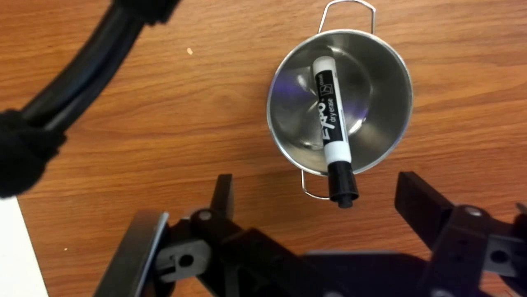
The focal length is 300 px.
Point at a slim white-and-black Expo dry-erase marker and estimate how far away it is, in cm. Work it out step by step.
Position in the image: (332, 107)
Endpoints: (321, 134), (347, 130)
Size in the image = sqrt((347 - 321)**2 + (134 - 130)**2) = 26 px
True size ~ 1.9 cm
Depth = focal length * true size / size in the image = 300 * 1.9 / 26 = 21.9 cm
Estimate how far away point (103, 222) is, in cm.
30.7
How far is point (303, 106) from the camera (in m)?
0.272
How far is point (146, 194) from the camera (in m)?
0.300
